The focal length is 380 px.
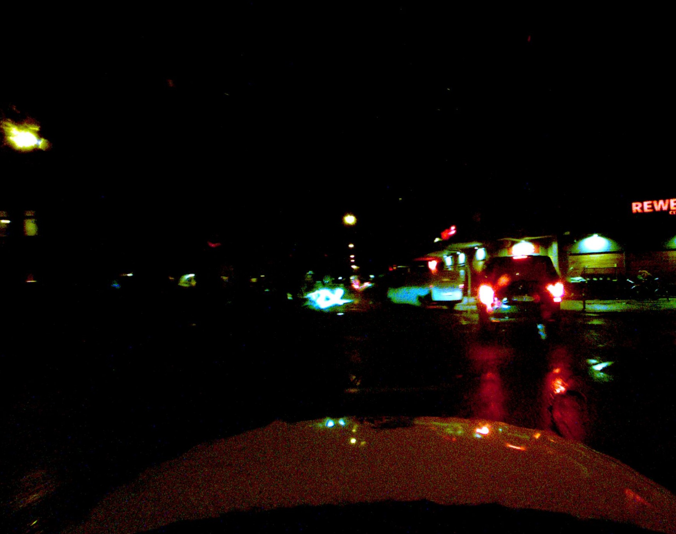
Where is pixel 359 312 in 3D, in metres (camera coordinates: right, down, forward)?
(0.95, 1.81, 15.04)

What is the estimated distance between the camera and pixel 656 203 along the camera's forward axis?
614 inches

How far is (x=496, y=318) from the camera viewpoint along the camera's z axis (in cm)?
849

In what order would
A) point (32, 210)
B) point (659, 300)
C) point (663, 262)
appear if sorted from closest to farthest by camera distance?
1. point (659, 300)
2. point (663, 262)
3. point (32, 210)

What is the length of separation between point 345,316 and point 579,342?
7809 millimetres

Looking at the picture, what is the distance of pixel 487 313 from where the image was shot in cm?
863

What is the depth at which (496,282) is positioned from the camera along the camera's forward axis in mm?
8653

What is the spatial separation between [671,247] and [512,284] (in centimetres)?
1491

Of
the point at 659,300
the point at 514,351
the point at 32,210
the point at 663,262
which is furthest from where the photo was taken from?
the point at 32,210

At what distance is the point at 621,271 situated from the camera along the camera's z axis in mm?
17755

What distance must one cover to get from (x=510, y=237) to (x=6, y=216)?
33601 mm

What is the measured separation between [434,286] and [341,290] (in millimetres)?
21958

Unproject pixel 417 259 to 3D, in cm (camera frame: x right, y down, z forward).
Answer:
(879, -75, 3951)

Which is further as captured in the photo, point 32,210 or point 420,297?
point 32,210

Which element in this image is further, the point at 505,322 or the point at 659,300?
the point at 659,300

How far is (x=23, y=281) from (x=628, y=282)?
38.2m

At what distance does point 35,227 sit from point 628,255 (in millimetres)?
41409

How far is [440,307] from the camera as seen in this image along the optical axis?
16.8 metres

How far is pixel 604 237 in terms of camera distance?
18.1m

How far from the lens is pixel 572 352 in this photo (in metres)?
6.62

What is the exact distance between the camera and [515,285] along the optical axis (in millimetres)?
8466

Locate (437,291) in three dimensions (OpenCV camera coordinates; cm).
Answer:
(457, 108, 1653)
